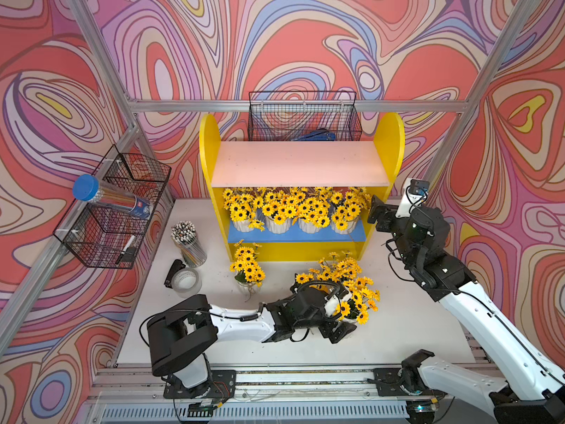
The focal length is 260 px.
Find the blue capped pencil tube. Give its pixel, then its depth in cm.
(89, 189), 62.5 cm
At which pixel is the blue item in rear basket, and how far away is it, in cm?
(323, 134), 89.6 cm
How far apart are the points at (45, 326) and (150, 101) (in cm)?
73.8
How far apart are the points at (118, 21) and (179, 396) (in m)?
1.069
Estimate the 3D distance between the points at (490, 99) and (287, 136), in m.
0.682
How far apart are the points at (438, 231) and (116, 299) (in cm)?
95.3
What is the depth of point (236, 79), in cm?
86.9
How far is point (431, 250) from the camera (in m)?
0.491
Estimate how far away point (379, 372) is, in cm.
76.4
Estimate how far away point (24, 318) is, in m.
0.524
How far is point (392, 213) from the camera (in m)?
0.593
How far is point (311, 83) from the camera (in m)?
0.885
